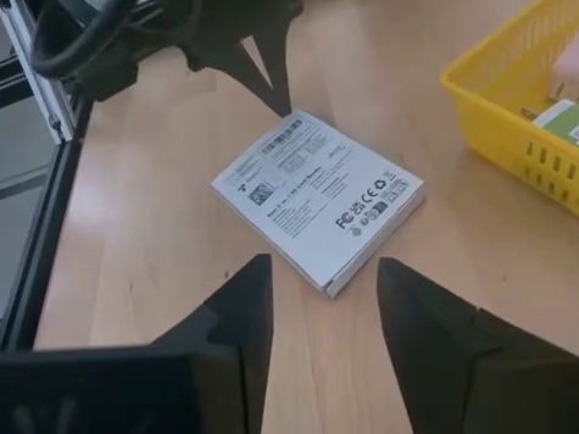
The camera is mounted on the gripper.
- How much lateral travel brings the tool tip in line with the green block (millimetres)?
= right: 120
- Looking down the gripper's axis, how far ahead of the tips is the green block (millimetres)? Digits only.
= 99
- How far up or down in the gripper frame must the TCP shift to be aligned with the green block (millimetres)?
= up: 31
